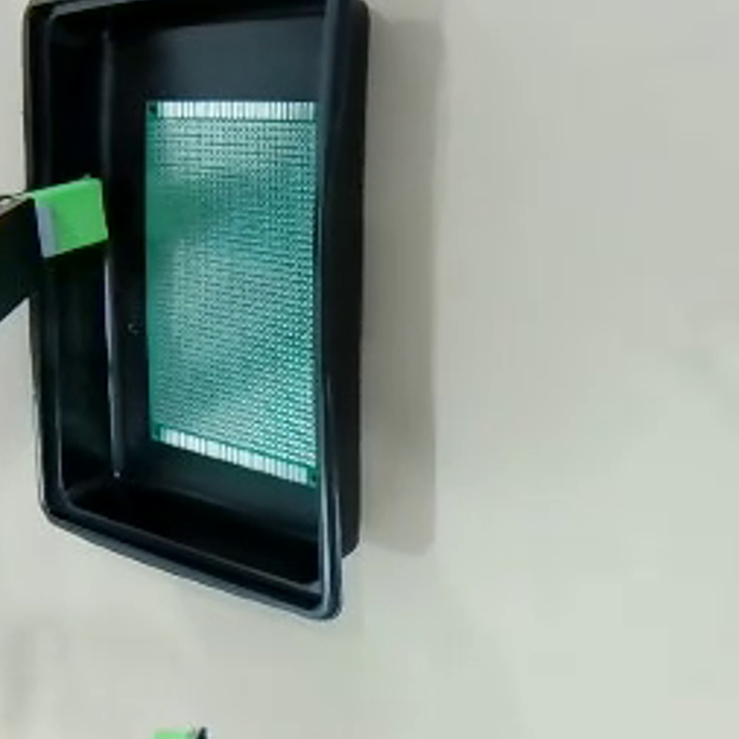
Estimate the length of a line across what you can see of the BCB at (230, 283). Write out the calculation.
Physical span ≈ 11.9 cm
Edges: (230, 100), (230, 462)
Apparent span = 462 - 100 = 362 px
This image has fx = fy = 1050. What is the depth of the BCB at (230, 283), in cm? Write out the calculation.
Distance from the camera = focal length × physical span / apparent span = 1050 × 11.9 / 362 = 34.5 cm
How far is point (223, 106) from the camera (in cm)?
30.9
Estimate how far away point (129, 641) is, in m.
0.408
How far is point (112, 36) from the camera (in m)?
0.322
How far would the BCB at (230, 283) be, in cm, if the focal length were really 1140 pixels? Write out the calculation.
Distance from the camera = focal length × physical span / apparent span = 1140 × 11.9 / 362 = 37.5 cm
